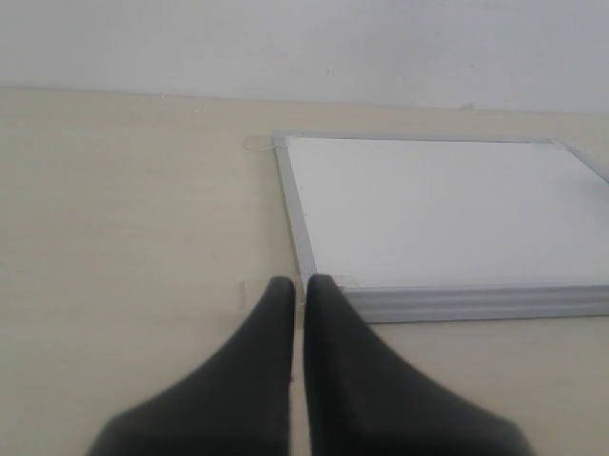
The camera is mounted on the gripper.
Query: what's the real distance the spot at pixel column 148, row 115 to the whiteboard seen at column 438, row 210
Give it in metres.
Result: roughly 0.37 m
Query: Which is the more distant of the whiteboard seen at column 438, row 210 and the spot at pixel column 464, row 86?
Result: Farther: the spot at pixel column 464, row 86
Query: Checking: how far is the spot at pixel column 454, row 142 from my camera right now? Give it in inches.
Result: The camera is 24 in from the spot at pixel column 454, row 142.
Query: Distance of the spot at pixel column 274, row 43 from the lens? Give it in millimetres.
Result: The camera is 618 mm from the spot at pixel column 274, row 43.
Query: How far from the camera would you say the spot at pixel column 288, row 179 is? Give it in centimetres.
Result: I'd say 50 cm.
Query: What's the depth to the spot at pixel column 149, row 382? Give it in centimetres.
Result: It's about 29 cm away.
